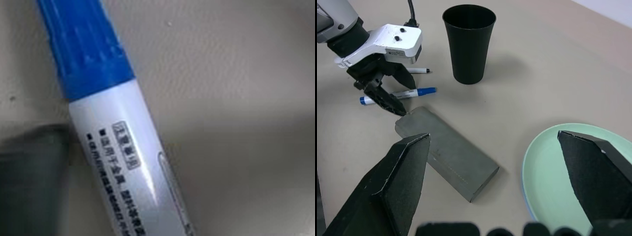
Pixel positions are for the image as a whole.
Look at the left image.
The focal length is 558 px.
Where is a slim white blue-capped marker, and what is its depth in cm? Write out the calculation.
Position in the image: (118, 196)
Edge pixels: (95, 172), (162, 147)
Size in pixels = sqrt((162 - 95)^2 + (172 - 147)^2) = 72 px
Real size: about 1.3 cm
Depth = focal length * real size / size in pixels = 558 * 1.3 / 72 = 10.1 cm
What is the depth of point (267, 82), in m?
0.109
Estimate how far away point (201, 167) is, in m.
0.110
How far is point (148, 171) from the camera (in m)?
0.100
